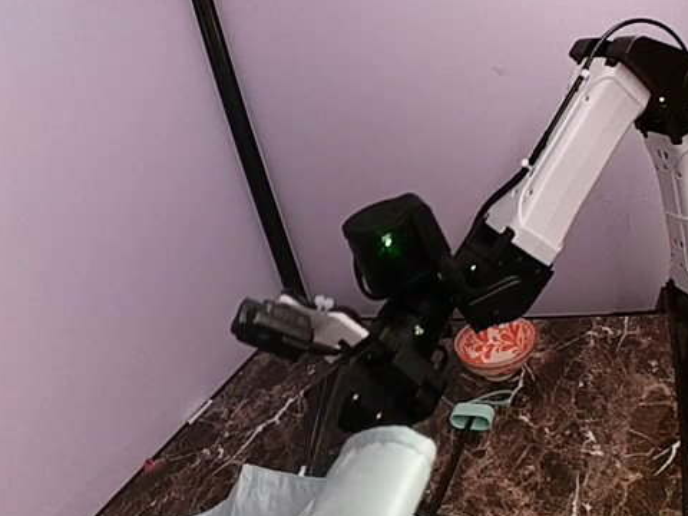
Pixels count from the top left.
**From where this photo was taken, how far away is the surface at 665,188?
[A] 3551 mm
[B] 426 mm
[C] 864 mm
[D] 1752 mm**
[B] 426 mm

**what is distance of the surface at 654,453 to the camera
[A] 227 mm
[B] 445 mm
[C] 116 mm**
[B] 445 mm

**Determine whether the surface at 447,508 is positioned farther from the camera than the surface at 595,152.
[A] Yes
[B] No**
[A] Yes

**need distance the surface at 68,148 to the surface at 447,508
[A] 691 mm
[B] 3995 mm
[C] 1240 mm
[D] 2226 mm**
[A] 691 mm

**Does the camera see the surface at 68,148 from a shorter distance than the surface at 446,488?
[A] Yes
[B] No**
[B] No

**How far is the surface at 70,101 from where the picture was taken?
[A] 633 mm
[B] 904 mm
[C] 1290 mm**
[A] 633 mm

